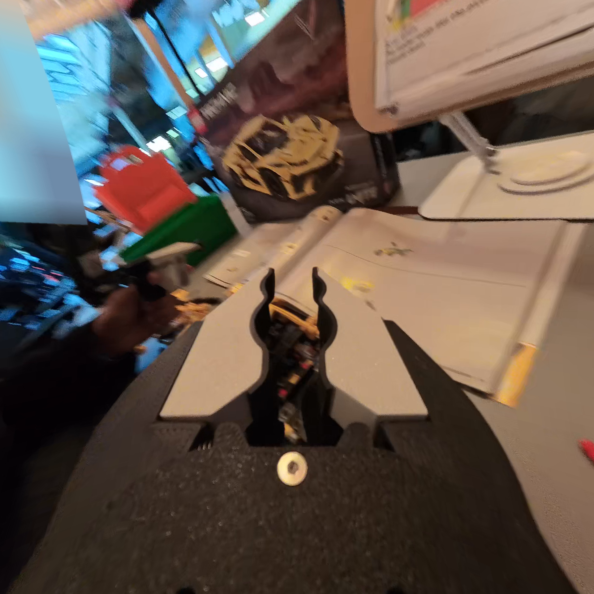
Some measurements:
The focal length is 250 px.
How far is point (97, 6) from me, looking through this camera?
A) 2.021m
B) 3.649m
B
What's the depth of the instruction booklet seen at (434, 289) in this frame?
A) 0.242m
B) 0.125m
A
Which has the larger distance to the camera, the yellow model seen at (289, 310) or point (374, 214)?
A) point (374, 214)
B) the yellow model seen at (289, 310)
A
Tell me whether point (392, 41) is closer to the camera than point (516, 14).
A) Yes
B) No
B
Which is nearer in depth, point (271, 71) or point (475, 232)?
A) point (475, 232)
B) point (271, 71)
A
